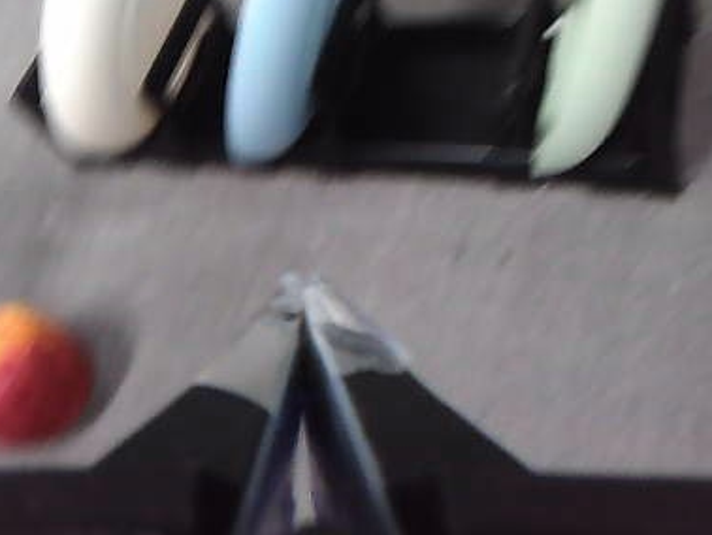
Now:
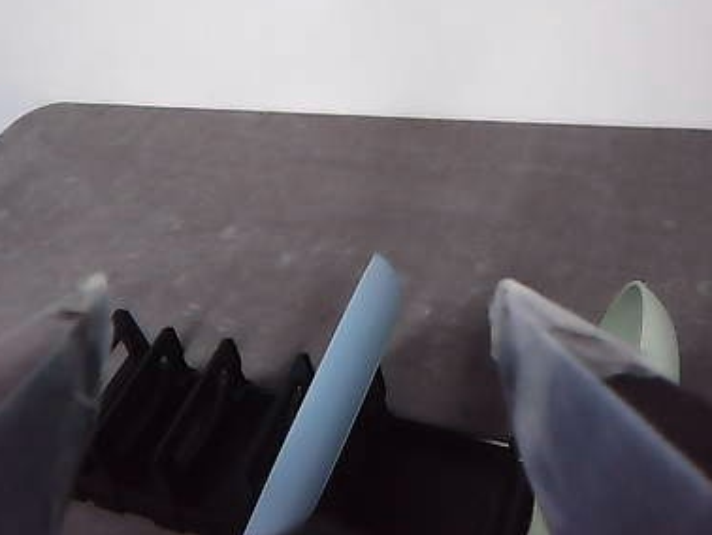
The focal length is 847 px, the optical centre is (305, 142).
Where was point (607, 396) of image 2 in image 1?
on the gripper
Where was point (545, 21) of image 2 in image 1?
out of view
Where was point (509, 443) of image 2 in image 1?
[521, 19]
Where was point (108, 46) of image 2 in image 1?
out of view
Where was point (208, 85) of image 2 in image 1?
out of view
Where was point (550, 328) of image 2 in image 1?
on the gripper
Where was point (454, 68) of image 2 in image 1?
out of view
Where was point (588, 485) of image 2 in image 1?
on the gripper
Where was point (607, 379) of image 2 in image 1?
on the gripper
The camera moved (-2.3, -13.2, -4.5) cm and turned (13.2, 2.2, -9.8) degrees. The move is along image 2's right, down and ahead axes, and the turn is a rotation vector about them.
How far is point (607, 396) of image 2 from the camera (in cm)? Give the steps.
In image 1: it moves with the camera, so can't triangulate
Estimated depth ≈ 9.5 cm
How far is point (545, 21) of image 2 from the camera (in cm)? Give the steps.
In image 1: out of view, so can't triangulate
Estimated depth ≈ 78.3 cm
